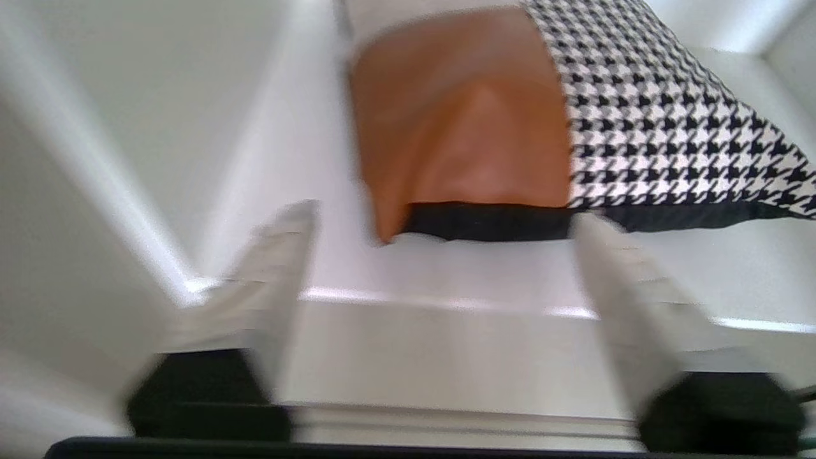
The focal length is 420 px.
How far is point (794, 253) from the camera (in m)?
0.434
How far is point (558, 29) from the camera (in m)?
0.380
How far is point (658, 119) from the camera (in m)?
0.354
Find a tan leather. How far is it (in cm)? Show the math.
Location: (460, 112)
Edge pixels: (358, 139), (564, 99)
Span in the image = sqrt((564 - 358)**2 + (139 - 99)**2) = 210 px
Real span ~ 17.1 cm
Distance from the camera = focal length * real span / span in the image = 420 * 17.1 / 210 = 34.2 cm
